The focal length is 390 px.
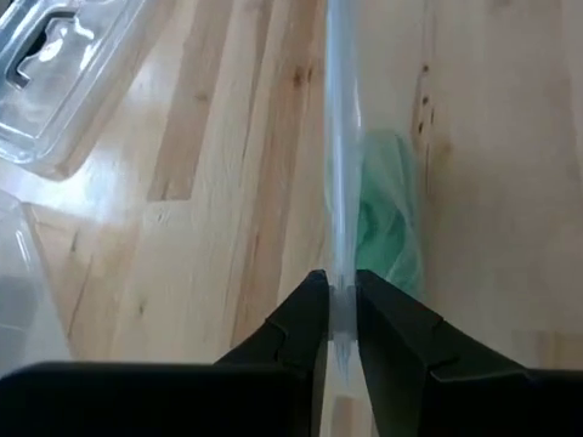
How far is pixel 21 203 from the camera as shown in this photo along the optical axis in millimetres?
400

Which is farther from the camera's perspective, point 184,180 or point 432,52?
point 184,180

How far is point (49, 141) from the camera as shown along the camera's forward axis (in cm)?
40.9

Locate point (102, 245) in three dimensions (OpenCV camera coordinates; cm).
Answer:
(-16.2, 2.3, 34.0)

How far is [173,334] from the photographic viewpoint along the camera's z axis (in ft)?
0.943

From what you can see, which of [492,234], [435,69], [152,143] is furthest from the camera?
[152,143]

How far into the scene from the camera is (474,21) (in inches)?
11.14

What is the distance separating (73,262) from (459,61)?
352mm

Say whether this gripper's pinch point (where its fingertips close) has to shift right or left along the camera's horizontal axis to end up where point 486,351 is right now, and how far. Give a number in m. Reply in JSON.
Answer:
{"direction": "right", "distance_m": 0.019}

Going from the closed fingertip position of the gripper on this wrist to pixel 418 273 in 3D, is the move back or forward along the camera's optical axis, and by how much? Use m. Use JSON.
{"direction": "forward", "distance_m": 0.128}

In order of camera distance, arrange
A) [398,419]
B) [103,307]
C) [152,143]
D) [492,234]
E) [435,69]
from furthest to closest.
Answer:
1. [152,143]
2. [103,307]
3. [435,69]
4. [492,234]
5. [398,419]

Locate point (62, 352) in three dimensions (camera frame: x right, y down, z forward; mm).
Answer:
(-184, 108, 317)

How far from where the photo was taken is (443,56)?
0.282 metres

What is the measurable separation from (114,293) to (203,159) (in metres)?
0.130

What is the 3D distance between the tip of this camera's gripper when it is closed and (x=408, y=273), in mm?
140

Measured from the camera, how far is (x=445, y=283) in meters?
0.233

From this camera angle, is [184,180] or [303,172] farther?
[184,180]

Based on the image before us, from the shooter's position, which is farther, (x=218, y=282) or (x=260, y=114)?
(x=260, y=114)

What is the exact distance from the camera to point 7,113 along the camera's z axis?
435mm

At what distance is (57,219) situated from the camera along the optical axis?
372 mm

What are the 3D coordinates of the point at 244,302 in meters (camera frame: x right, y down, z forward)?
(-0.033, 0.059, 0.275)

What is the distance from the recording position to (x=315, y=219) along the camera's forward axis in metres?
0.277

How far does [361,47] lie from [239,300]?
21.6cm

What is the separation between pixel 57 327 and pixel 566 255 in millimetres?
373

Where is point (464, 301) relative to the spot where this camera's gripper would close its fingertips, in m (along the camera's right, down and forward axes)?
(0.088, 0.029, 0.117)

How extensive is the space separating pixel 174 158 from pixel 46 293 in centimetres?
16.2

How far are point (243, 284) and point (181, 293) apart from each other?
0.170 ft
